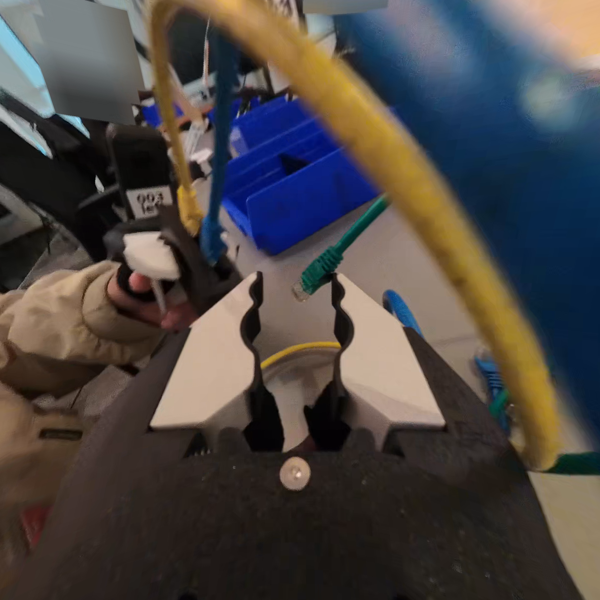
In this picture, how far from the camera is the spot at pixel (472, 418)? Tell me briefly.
The spot at pixel (472, 418) sits about 2.5 inches away.

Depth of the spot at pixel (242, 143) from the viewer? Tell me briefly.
The spot at pixel (242, 143) sits about 33.7 inches away.

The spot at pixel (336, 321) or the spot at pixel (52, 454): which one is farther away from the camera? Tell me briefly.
It would be the spot at pixel (52, 454).

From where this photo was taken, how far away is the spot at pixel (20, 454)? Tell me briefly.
It's about 9.3 inches away.

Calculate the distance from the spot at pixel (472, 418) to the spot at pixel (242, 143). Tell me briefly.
Roughly 39.4 inches in a straight line.

